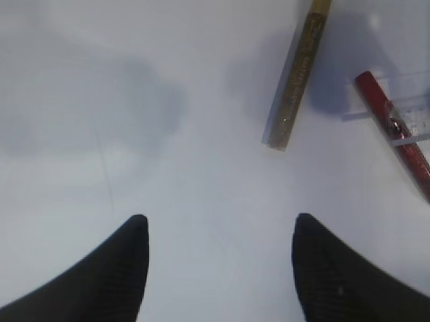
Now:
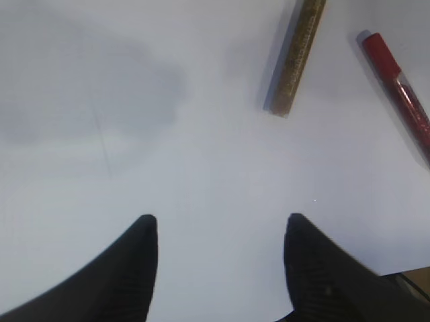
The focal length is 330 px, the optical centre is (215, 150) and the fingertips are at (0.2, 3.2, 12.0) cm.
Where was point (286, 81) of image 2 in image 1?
[283, 117]
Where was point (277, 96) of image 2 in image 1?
[275, 131]
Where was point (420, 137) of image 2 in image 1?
[414, 170]
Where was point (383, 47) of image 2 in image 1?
[374, 85]
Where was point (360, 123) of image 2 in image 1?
[356, 158]
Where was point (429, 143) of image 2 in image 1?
[423, 175]
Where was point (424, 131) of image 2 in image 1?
[417, 164]
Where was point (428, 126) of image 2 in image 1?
[421, 159]
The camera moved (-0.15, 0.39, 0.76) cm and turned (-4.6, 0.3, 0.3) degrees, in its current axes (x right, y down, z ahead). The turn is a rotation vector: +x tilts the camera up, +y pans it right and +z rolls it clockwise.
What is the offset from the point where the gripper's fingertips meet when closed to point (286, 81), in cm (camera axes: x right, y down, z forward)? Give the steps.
Match in image 1: (283, 117)
Lens distortion: small
With the camera's turn undone = (283, 117) rotated by (4.6, -0.3, -0.3) degrees = (282, 90)
Parallax in y = 90 - 81 = 9 px, too small to triangulate
Depth by eye ~ 22.4 cm
Right of the camera = (x - centre x) * depth / focal length = (286 - 215) * 22.4 / 330 = 4.8 cm
Down from the camera = (y - centre y) * depth / focal length = (81 - 150) * 22.4 / 330 = -4.7 cm
From the fingertips = (right, down, depth) - fingertips = (4.8, -4.7, 22.4) - (0.2, 3.2, 12.0) = (4.6, -7.9, 10.4) cm
Between the fingers? no
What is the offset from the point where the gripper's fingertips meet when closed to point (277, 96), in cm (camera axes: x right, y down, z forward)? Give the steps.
Match in image 1: (275, 131)
Lens distortion: small
With the camera's turn undone = (275, 131) rotated by (4.6, -0.3, -0.3) degrees = (274, 104)
Parallax in y = 104 - 96 = 8 px, too small to triangulate
Depth by eye ~ 22.7 cm
Right of the camera = (x - centre x) * depth / focal length = (277 - 215) * 22.7 / 330 = 4.3 cm
Down from the camera = (y - centre y) * depth / focal length = (96 - 150) * 22.7 / 330 = -3.7 cm
From the fingertips = (right, down, depth) - fingertips = (4.3, -3.7, 22.7) - (0.2, 3.2, 12.0) = (4.1, -6.9, 10.7) cm
Between the fingers? no
